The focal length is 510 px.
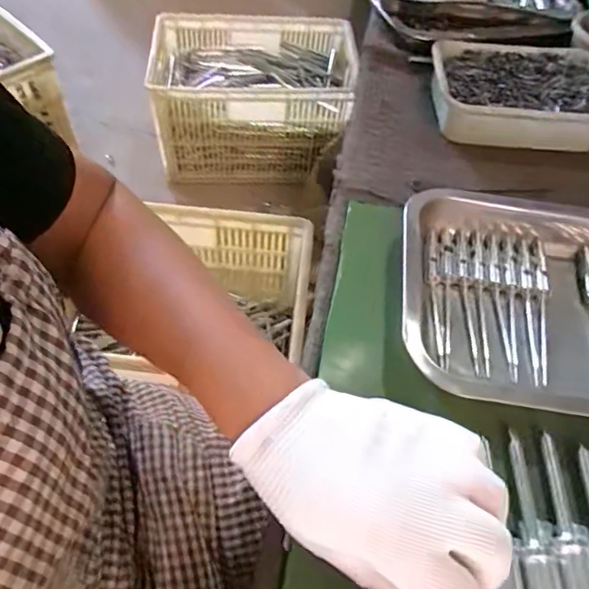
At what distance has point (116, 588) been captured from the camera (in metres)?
0.35

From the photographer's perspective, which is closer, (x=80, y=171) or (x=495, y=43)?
(x=80, y=171)

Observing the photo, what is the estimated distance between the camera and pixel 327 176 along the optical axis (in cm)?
122.3

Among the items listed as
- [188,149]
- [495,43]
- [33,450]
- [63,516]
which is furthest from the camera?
[188,149]

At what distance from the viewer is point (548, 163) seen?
0.53m

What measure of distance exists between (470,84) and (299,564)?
0.47 metres

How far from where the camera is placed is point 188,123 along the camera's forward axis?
1132 millimetres

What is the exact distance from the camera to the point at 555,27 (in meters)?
0.61

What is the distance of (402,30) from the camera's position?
1.957ft

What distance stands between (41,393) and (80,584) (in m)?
0.14

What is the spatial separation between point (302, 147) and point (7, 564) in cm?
111.5

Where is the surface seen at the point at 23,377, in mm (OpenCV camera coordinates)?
(-112, 34, 208)

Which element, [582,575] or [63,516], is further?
[582,575]

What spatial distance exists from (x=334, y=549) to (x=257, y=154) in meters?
1.07

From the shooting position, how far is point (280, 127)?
1.16 m

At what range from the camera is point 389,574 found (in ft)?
0.71

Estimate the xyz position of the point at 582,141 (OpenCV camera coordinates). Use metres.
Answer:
(0.282, -0.149, 0.514)

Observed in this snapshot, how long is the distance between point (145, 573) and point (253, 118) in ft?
3.13

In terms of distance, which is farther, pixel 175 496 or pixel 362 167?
pixel 362 167

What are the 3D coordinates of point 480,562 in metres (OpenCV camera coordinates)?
(0.079, 0.113, 0.214)

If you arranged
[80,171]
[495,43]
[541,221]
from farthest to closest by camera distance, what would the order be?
[495,43]
[541,221]
[80,171]

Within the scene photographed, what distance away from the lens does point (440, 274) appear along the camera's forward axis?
404 millimetres

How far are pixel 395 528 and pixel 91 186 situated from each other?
0.869 ft
